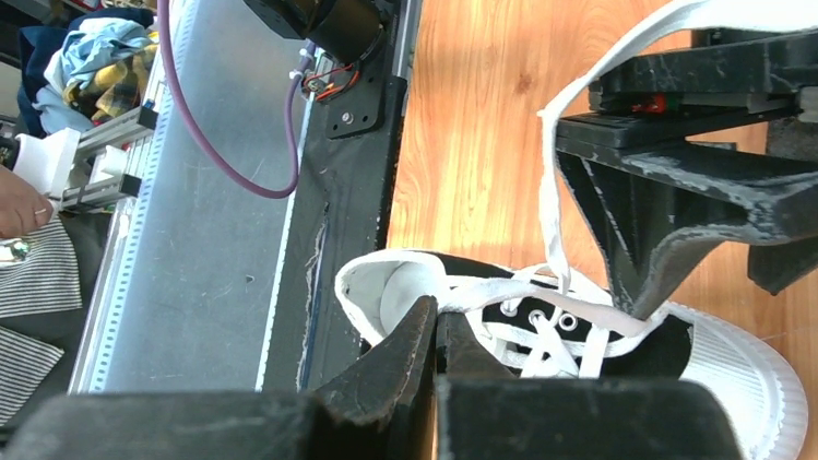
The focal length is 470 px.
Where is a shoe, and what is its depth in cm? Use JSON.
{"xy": [509, 302], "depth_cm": 22.8}
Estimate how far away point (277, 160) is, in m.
0.51
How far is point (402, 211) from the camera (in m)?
0.39
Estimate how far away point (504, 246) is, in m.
0.32
